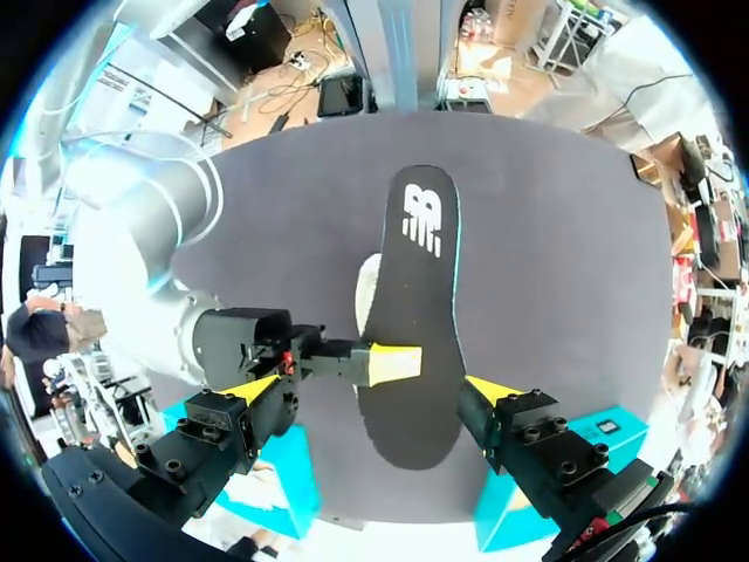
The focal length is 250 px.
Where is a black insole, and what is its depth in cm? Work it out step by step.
Location: (412, 422)
Opposite edges: (369, 313), (453, 320)
Span in pixels = √((453 − 369)² + (320 − 313)²) = 84 px
True span ≈ 6.2 cm
Distance from the camera = focal length × true span ÷ span in pixels = 250 × 6.2 ÷ 84 = 18.5 cm
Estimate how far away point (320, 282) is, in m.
0.44
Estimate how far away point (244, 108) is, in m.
1.30
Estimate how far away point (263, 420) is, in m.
0.09
